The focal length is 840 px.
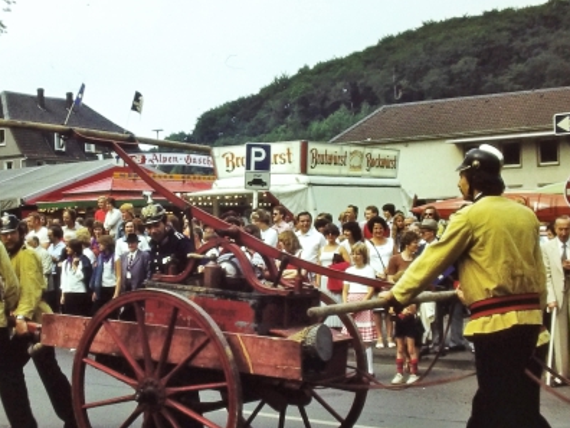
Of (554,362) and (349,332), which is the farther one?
(554,362)

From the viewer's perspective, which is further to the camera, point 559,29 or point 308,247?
point 559,29

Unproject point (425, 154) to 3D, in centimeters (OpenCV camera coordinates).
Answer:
(791, -333, 4750)

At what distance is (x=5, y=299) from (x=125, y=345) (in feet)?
5.82

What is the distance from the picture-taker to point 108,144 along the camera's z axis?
247 inches

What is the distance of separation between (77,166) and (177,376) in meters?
34.2

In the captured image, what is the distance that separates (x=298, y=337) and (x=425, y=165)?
43.5m

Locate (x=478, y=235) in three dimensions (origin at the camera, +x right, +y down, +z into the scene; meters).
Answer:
(1.01, 0.11, 4.40)

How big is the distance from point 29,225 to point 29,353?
913 cm

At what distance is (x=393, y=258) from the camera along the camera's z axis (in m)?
10.2

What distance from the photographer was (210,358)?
4.99 m

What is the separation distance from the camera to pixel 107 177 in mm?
34346

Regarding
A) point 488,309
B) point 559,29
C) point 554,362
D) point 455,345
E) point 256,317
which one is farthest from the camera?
point 559,29

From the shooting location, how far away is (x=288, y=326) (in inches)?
210

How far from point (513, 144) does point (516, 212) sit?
141ft

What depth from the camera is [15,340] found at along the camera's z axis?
21.8 ft

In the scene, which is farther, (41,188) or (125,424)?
(41,188)

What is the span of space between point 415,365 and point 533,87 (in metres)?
51.8

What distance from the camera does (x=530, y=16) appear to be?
63926mm

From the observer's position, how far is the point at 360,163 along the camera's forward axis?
853 inches

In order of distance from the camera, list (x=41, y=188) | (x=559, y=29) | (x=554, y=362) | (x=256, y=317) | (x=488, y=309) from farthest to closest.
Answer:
(x=559, y=29) → (x=41, y=188) → (x=554, y=362) → (x=256, y=317) → (x=488, y=309)

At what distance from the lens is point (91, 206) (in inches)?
1193

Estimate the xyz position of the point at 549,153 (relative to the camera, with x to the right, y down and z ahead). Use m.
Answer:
(13.95, -3.20, 44.75)
